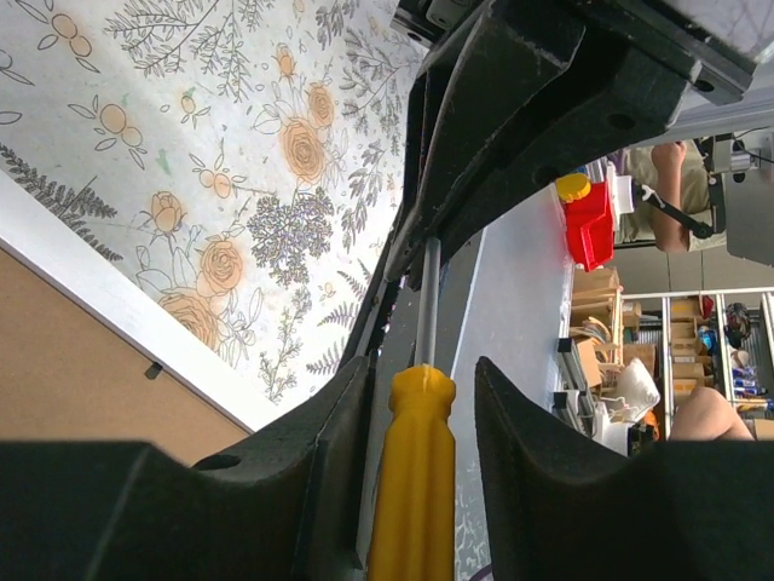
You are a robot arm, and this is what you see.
how far is the hand from the yellow handle at column 413, row 523 at the finger tips
Give it in inches. Just the number.
2.2
